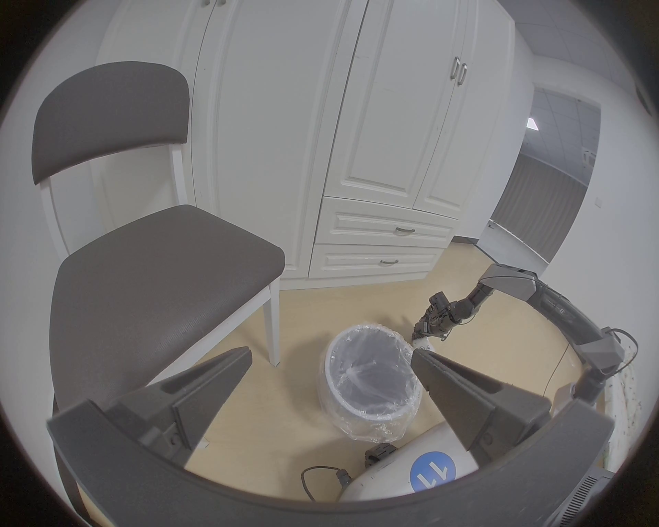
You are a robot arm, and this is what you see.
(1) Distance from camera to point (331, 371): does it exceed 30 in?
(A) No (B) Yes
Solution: (A) No
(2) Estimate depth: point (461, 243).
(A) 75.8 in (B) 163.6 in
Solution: (A) 75.8 in
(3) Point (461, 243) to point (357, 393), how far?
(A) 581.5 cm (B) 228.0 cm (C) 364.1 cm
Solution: (B) 228.0 cm
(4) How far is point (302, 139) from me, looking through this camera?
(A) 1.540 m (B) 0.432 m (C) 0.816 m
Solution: (B) 0.432 m
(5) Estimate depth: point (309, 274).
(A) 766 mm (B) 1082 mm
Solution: (A) 766 mm
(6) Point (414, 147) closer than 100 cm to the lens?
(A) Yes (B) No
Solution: (A) Yes
